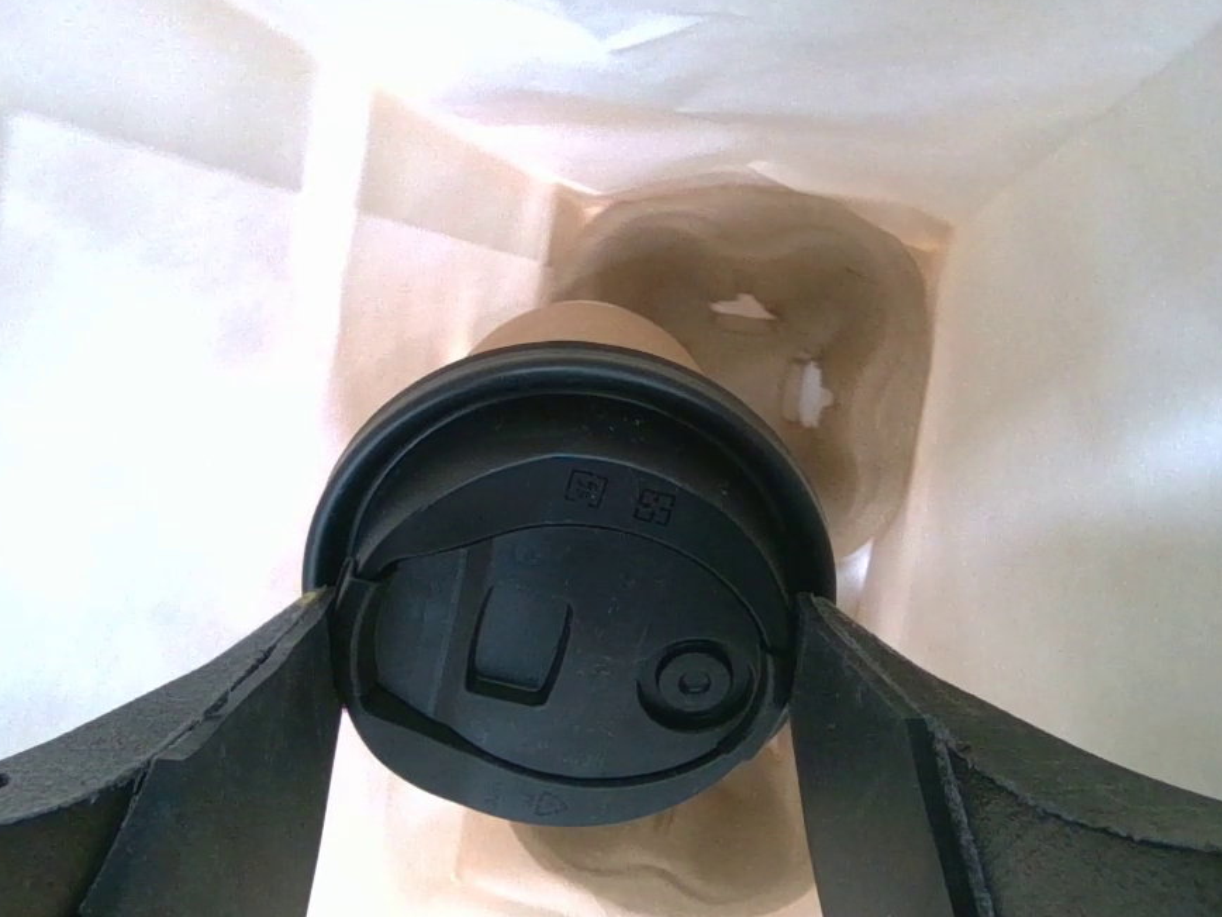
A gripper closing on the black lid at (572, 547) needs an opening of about 76mm.
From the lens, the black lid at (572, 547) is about 130mm away.
